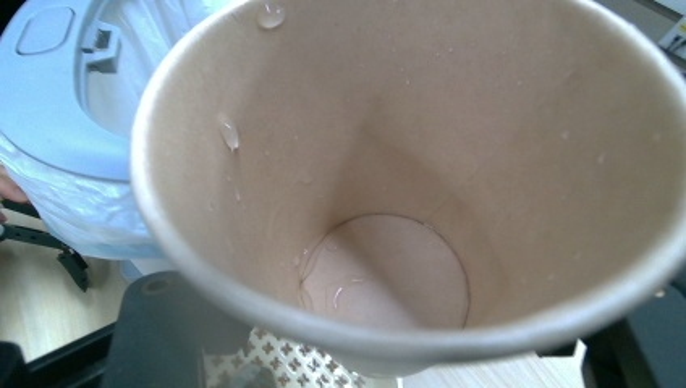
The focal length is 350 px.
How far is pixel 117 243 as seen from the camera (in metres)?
0.157

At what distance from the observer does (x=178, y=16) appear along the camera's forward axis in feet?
0.805

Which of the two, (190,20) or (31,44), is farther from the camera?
(190,20)

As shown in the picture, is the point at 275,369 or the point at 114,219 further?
the point at 275,369

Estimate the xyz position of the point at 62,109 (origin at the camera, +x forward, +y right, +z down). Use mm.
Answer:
(142, -114, -34)

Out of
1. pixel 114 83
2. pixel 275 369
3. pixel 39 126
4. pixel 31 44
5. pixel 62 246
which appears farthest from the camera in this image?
pixel 62 246

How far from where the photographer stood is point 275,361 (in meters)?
0.234

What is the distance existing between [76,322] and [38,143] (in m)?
0.260

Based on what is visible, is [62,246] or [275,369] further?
[62,246]

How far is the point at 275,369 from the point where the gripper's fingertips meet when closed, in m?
0.169

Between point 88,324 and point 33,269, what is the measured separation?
0.277ft

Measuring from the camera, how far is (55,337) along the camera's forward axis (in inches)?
12.13

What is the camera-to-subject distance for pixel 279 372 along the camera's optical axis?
0.230 meters

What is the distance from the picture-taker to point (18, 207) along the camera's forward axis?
0.288 meters

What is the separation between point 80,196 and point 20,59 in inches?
2.97

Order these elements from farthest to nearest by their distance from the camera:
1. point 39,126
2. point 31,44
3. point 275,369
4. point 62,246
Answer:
point 62,246 > point 275,369 > point 31,44 > point 39,126

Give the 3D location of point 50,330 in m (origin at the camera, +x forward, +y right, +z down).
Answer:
(0.310, -0.259, 0.122)

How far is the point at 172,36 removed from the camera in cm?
24.8

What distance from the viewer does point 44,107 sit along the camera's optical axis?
5.60 inches

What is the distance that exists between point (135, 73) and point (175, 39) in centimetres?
3.8

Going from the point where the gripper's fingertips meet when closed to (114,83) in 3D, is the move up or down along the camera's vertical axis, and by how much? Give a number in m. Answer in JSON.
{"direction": "up", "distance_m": 0.066}

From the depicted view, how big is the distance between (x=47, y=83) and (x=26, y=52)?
27mm

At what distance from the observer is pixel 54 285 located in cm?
33.3

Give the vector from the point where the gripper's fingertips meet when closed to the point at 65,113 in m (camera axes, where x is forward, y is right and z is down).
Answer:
(0.029, -0.121, -0.039)

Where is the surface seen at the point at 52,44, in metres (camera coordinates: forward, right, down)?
(0.163, -0.135, -0.070)

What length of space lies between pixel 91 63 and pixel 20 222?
0.715ft
